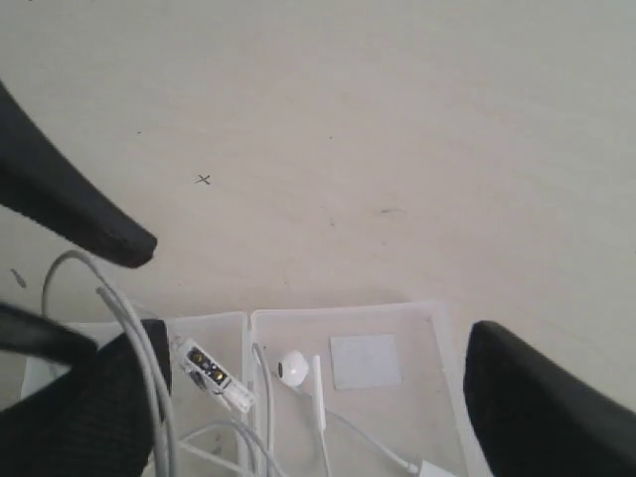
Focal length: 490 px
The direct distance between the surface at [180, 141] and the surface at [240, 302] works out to eleven centimetres.
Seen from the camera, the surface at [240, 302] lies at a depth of twenty-five centimetres.
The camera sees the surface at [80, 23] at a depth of thirty-six centimetres.
